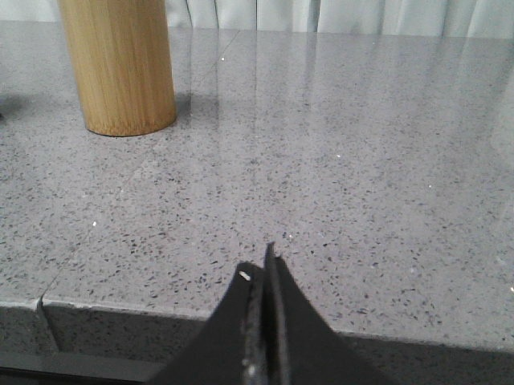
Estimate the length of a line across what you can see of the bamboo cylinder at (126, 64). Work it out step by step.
Actual span ≈ 7.5 cm
Edge pixels: (74, 70), (170, 60)
Span in the image = √((170 - 74)² + (70 - 60)²) = 97 px
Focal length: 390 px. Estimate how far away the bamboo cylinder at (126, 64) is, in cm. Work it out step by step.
Depth = focal length × actual span / span in the image = 390 × 7.5 / 97 = 30.2 cm
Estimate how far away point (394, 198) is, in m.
0.26
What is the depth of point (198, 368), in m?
0.07
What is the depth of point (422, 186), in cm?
27.4
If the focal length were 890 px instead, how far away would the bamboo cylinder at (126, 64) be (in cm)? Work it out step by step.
Depth = focal length × actual span / span in the image = 890 × 7.5 / 97 = 68.8 cm
